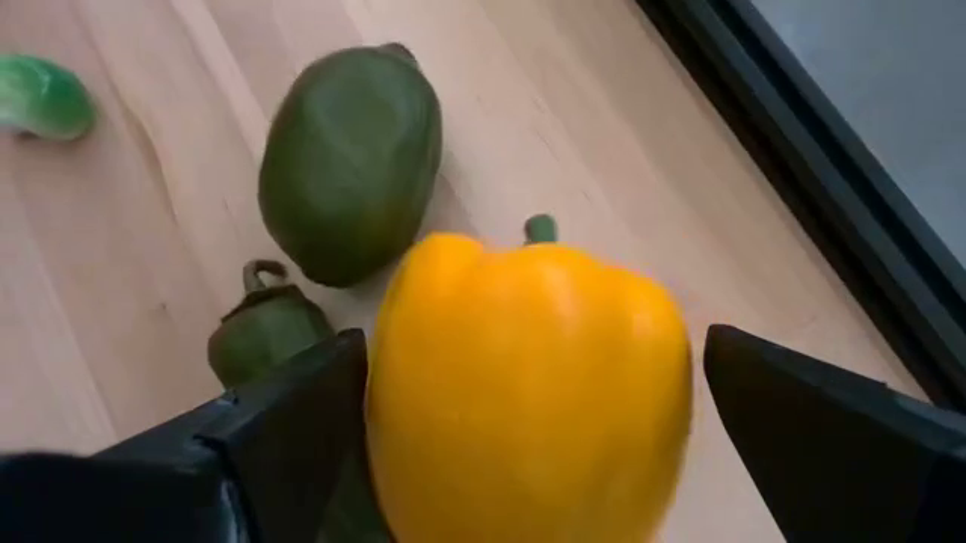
Which way along the image's horizontal axis does the yellow bell pepper need to go to meet the long light-green ridged vegetable? Reply with left or right. Answer: Left.
From the camera's point of view, does the long light-green ridged vegetable need to move closer or farther to get to the yellow bell pepper? Answer: Closer.
Vertically in the image, from the long light-green ridged vegetable to the yellow bell pepper: up or down? Answer: Down.
